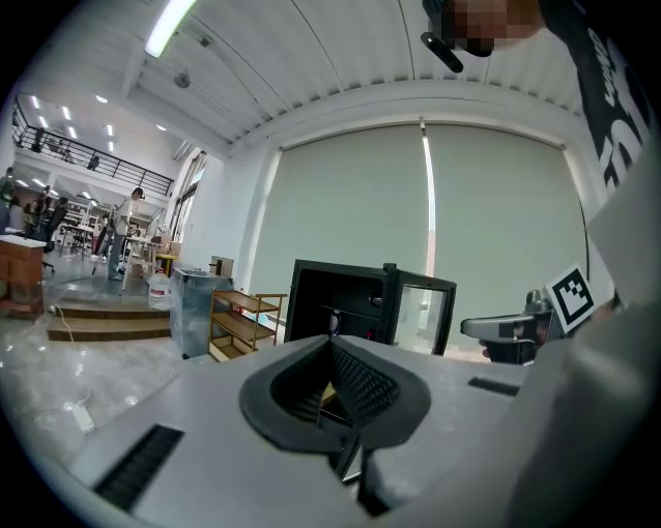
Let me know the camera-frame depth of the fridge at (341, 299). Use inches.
32.3 in.
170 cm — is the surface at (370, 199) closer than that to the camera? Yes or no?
Yes.
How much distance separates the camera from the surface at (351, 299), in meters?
0.800 m.
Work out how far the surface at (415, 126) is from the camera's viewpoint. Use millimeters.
1167 mm.
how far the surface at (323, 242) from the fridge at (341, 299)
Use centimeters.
70.6 cm.
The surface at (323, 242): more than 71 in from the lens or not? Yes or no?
No.
